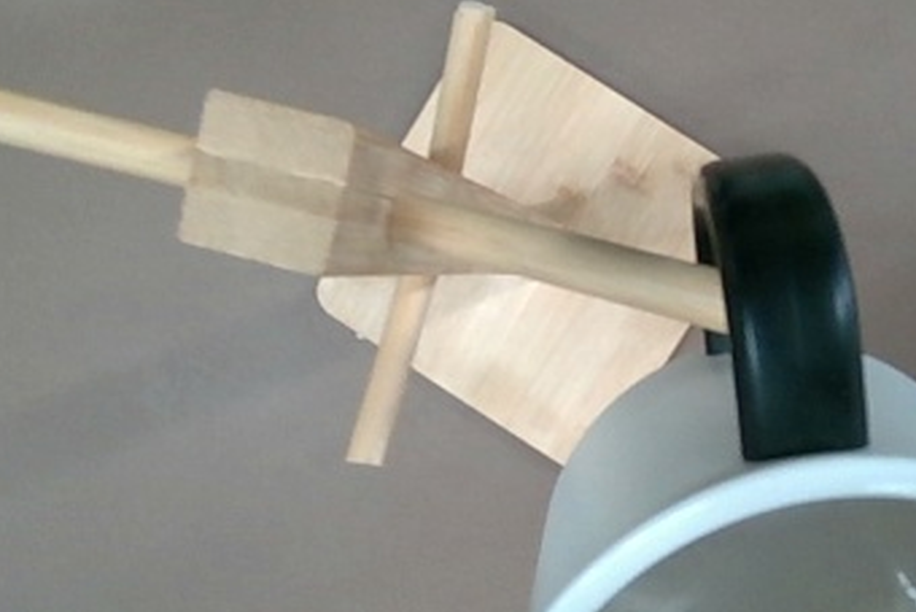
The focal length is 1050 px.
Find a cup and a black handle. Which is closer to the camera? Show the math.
Cup: at (820, 597), depth: about 20.7 cm
Black handle: at (761, 208), depth: about 13.0 cm
Comparison: 13.0 < 20.7
Closer to the camera: black handle
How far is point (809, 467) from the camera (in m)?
0.122
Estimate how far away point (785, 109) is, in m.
0.489
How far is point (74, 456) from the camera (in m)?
0.529
